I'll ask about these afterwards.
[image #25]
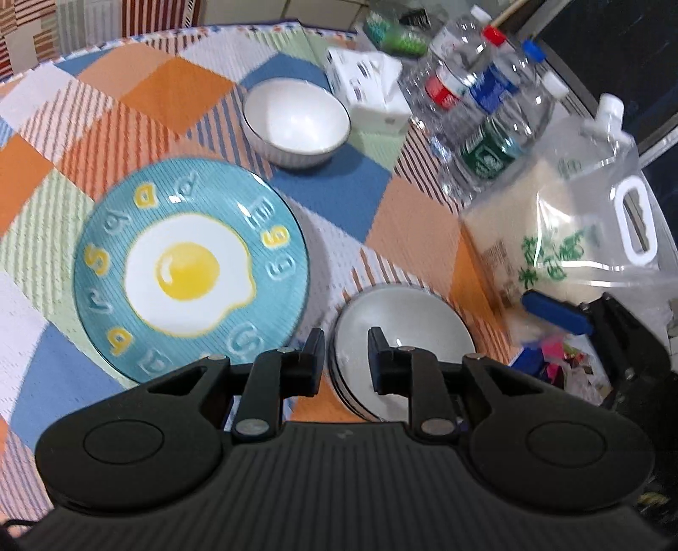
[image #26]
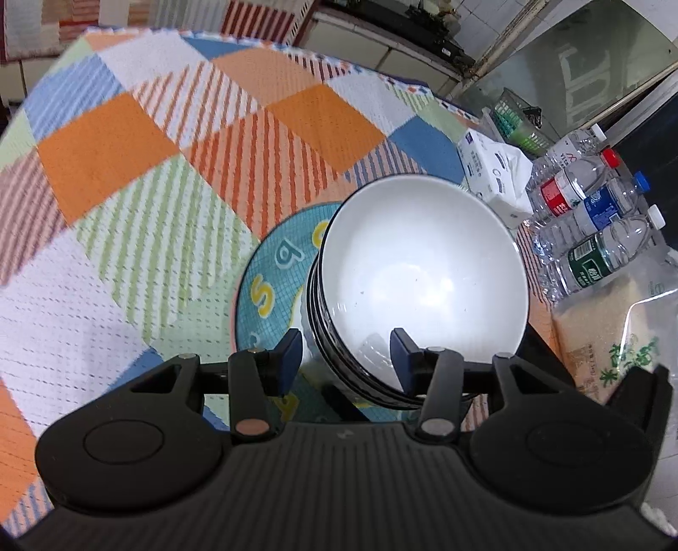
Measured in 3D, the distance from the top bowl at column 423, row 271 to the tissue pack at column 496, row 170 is 304 mm.
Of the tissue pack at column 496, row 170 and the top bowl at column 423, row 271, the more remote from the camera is the tissue pack.
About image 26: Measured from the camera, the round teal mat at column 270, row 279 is 209 mm away.
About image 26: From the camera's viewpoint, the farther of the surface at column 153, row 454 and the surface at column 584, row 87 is the surface at column 584, row 87.
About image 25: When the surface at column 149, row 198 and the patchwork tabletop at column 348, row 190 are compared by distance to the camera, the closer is the surface at column 149, row 198.
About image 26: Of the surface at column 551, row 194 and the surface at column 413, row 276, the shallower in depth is the surface at column 413, row 276.
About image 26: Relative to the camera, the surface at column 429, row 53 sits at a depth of 1148 mm.
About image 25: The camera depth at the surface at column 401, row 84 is 492 mm.
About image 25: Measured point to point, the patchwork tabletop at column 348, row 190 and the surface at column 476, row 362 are 301 mm apart.
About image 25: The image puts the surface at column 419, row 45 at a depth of 429 mm.
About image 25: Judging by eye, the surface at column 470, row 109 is 362 mm from the camera.
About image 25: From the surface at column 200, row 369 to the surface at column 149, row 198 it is 222 mm.
